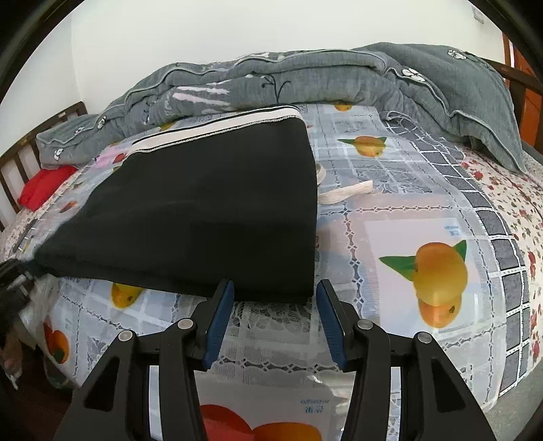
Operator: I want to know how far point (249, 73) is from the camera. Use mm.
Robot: 406 mm.
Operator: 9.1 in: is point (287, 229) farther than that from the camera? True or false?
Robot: False.
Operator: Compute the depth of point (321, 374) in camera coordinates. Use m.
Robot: 0.093 m.
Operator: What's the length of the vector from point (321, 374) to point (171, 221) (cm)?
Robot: 13.7 cm.
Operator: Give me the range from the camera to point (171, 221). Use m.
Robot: 0.136 m.
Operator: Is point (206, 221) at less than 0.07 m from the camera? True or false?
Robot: False.
